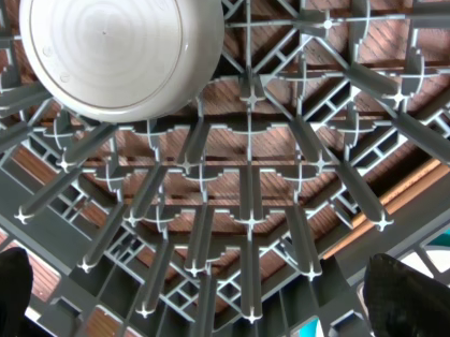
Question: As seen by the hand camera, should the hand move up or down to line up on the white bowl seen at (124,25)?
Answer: up

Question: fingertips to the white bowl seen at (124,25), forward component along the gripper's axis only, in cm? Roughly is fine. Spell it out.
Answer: eleven centimetres

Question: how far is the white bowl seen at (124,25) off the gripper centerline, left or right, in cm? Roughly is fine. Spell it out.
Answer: four centimetres to the left

